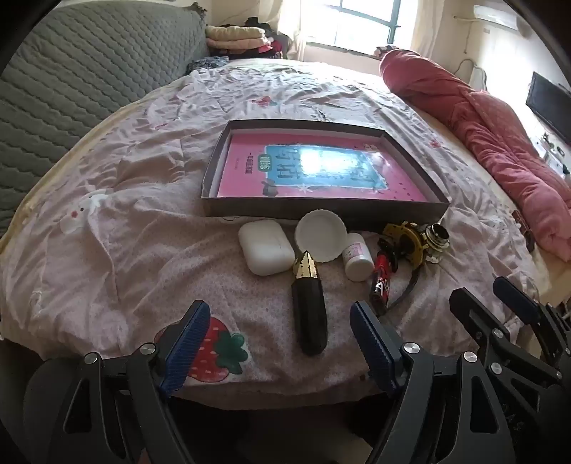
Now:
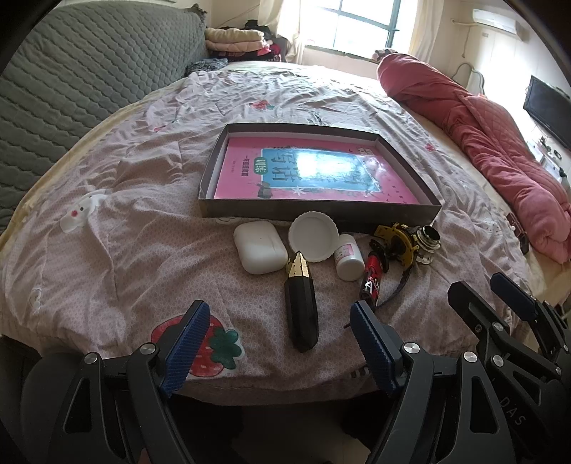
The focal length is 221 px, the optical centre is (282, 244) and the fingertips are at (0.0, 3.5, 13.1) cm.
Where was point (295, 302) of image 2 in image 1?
[303, 304]
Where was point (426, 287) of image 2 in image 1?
[435, 287]
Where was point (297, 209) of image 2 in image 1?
[303, 207]
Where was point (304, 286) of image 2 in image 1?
[312, 287]
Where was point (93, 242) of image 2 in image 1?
[93, 244]
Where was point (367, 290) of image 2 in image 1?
[378, 291]
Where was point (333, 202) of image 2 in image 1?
[340, 200]
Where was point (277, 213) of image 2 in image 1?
[282, 212]
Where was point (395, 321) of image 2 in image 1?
[405, 322]
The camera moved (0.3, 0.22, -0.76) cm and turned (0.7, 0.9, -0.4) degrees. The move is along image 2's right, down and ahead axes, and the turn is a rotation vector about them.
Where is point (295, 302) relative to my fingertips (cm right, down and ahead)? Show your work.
In image 1: (303, 304)
Lens distortion: small
Corrected for the turn = (303, 304) rotated by (-0.7, -0.9, 0.4) degrees = (299, 307)
Disparity in y = 307 - 302 = 5 px, too small to triangulate
Depth: about 17.4 cm
Right of the camera = (x - centre x) * depth / focal length = (295 - 282) * 17.4 / 221 = 1.0 cm
Down from the camera = (y - centre y) * depth / focal length = (302 - 244) * 17.4 / 221 = 4.6 cm
From the fingertips = (right, down, depth) - fingertips = (1.0, 4.6, 17.4) - (0.0, 3.5, 13.1) = (1.0, 1.1, 4.3) cm
Would the fingertips close on that exact spot? no
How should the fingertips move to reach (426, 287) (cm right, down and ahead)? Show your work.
In image 1: (435, 287)
Lens distortion: too large to triangulate
Depth: about 19.1 cm
Right of the camera: about 15.0 cm
Down from the camera: about 4.4 cm
From the fingertips = (right, down, depth) - fingertips = (15.0, 4.4, 19.1) - (0.0, 3.5, 13.1) = (15.0, 0.9, 6.0) cm
Would the fingertips close on that exact spot? no
